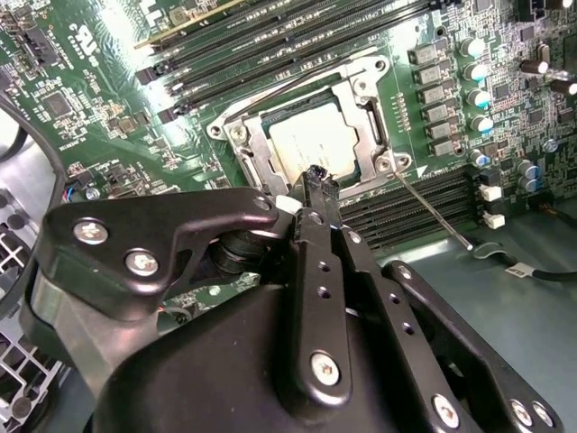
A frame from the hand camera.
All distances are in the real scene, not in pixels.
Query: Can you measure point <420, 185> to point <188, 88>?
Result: ~143 mm
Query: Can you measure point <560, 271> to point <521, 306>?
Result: ~29 mm
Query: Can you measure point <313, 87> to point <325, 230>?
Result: ~97 mm
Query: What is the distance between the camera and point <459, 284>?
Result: Approximately 207 mm.
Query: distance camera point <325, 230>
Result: Around 121 mm.
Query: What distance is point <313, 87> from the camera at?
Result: Roughly 187 mm.
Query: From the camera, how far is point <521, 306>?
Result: Roughly 180 mm.
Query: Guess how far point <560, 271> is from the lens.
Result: Point <560, 271> sits about 185 mm away.
